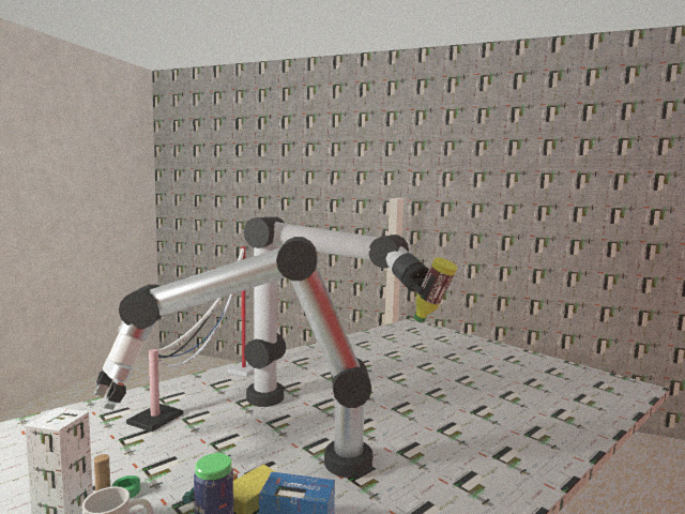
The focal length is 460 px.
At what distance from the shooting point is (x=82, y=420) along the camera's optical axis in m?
0.804

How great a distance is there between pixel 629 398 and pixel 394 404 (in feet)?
2.426

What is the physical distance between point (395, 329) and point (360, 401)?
1146 mm

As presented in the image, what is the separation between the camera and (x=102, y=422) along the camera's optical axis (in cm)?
120.1

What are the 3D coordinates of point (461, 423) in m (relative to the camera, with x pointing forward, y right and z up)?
(1.245, 0.321, -0.447)

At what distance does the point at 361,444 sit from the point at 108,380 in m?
0.582

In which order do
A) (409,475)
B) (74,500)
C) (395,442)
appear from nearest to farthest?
(74,500), (409,475), (395,442)

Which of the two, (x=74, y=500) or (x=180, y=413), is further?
(x=180, y=413)

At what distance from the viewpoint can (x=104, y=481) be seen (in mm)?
902

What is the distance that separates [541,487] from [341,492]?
42.1 centimetres

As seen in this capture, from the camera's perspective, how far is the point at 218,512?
794 mm

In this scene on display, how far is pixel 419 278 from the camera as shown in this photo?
1.138m

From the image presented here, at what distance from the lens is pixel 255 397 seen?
130.6 cm

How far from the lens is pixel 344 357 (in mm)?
977

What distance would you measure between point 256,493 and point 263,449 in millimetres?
223

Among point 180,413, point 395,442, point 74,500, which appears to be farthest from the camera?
point 180,413

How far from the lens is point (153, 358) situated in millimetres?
1189

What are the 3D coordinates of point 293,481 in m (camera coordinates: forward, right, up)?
(0.846, -0.089, -0.409)

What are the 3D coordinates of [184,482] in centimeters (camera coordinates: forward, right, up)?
(96.4, -32.8, -46.9)

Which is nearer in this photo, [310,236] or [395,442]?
[395,442]

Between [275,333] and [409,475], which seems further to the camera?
[275,333]

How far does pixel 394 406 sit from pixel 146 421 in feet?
2.194

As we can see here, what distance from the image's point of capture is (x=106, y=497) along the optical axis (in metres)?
0.762
